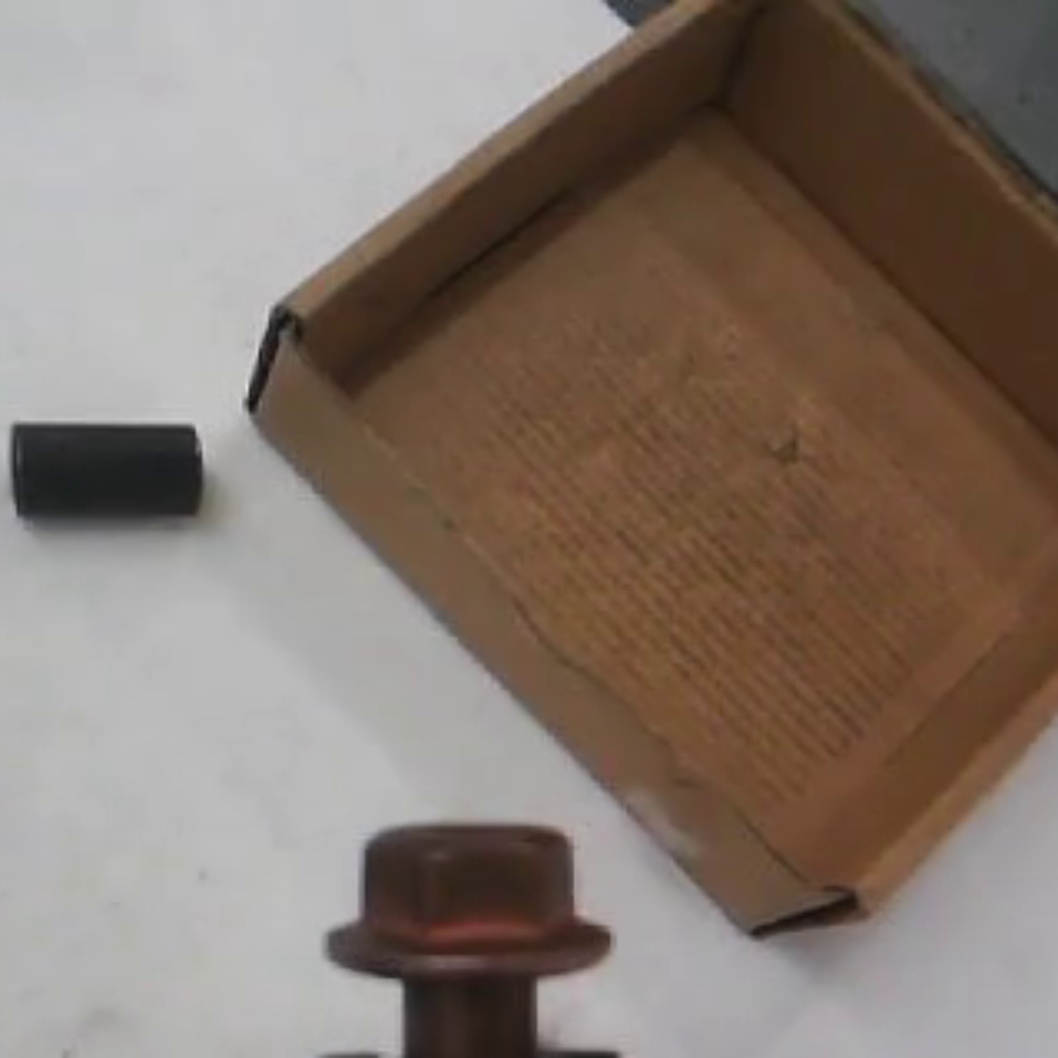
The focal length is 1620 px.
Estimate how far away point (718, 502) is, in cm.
35.2
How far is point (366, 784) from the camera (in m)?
0.311
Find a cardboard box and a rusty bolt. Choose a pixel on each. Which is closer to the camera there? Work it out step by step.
Cardboard box: at (492, 635), depth ≈ 31.1 cm
Rusty bolt: at (465, 940), depth ≈ 10.7 cm
Compare the depths: 10.7 < 31.1
Closer: rusty bolt
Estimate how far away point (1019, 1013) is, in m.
0.336
